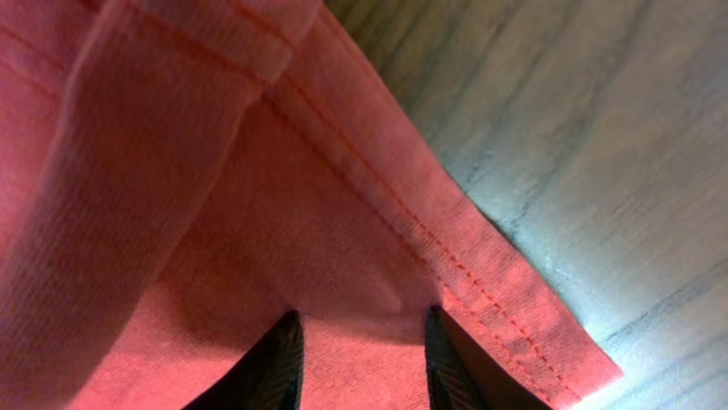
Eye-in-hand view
Prompt: left or right for the red cloth seen at x=229, y=191
Response: left

Prompt: how far up or down should you move the gripper, in its own frame, to line up on the red cloth seen at x=229, y=191 in cm? No need to be exact. Number only. Count down as positive.
Response: -4

